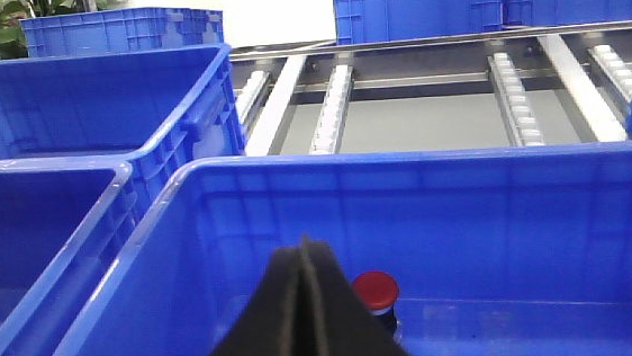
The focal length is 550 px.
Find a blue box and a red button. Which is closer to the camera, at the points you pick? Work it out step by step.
Blue box: pixel (454, 3), depth ≈ 144.7 cm
Red button: pixel (377, 288), depth ≈ 45.4 cm
Depths: 45.4 < 144.7
Closer: red button
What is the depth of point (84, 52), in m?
1.659
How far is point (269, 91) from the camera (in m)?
1.147
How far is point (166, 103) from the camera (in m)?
0.859
